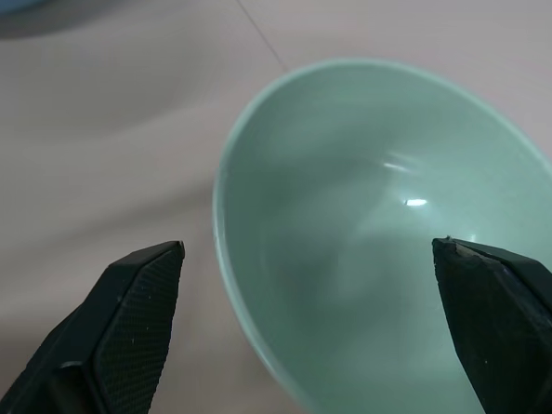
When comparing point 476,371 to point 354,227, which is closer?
point 476,371

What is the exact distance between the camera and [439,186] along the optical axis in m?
0.172

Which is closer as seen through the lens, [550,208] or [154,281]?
[154,281]

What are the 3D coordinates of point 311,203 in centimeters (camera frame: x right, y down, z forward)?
(1.5, -0.2, 15.8)

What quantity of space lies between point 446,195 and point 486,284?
0.105 meters

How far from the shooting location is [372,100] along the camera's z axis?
157 mm

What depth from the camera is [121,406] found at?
62mm

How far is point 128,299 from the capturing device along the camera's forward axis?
0.219ft

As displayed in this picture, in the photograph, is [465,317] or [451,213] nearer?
[465,317]

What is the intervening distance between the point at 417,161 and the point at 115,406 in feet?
0.509

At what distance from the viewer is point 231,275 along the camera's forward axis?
9.9 cm

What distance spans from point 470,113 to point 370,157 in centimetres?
4.8

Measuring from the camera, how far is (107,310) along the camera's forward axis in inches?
2.50

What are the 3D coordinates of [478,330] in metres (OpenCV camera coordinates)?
(0.044, 0.027, 0.078)

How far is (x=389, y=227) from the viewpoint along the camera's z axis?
16.6cm

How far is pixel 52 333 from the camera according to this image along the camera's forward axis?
6.2 cm

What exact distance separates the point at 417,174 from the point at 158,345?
0.139m
